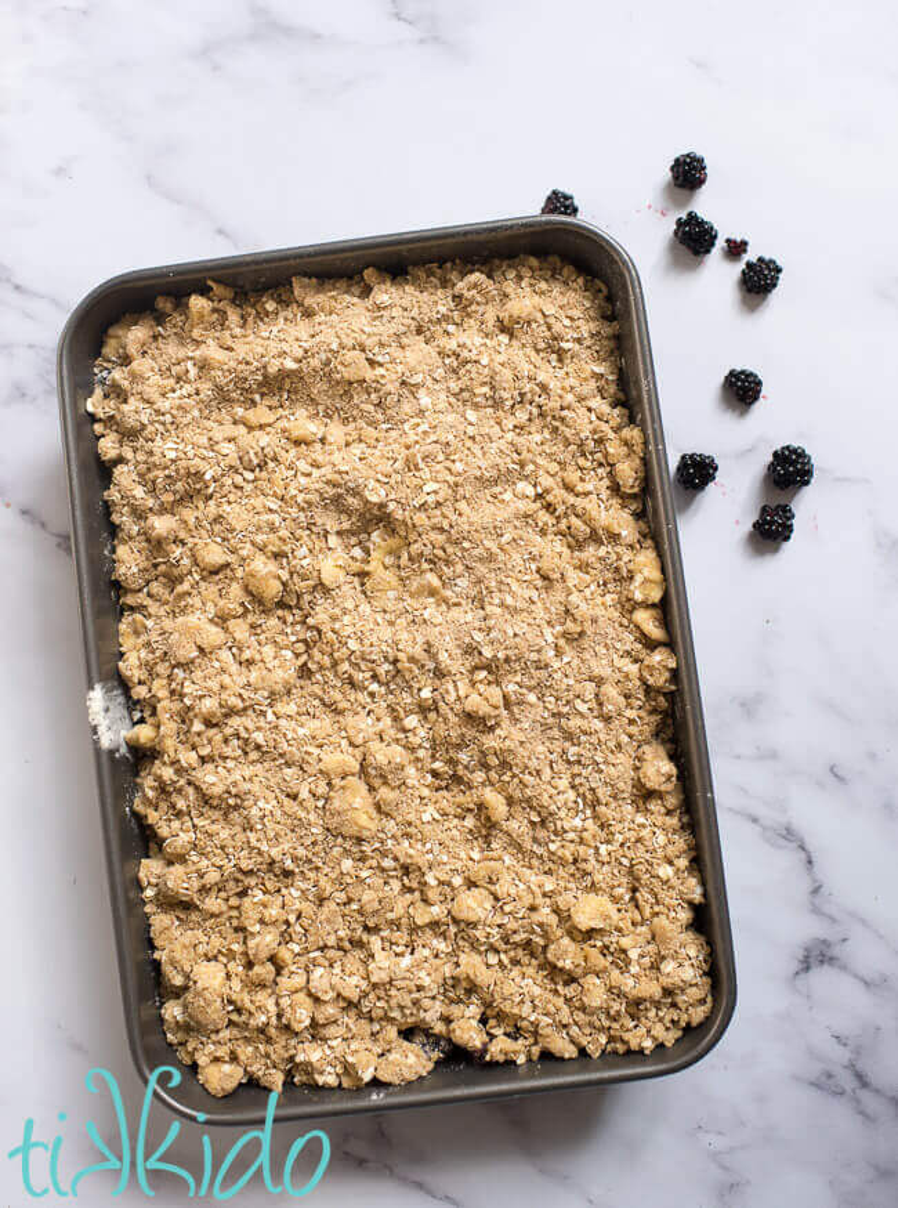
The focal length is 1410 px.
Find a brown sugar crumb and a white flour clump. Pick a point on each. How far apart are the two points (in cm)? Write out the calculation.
Brown sugar crumb: pixel (395, 679), depth ≈ 56.6 cm
White flour clump: pixel (108, 715), depth ≈ 57.2 cm
Difference across the image ≈ 11.7 cm
Depth difference = 57.2 − 56.6 = 0.6 cm
Distance = √(difference across the image² + depth difference²) = √(11.7² + 0.6²) = 11.7 cm
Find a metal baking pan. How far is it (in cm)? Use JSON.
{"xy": [107, 659], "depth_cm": 57.6}
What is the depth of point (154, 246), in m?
0.640
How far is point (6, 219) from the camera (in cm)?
64.4
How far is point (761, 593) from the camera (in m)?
0.632
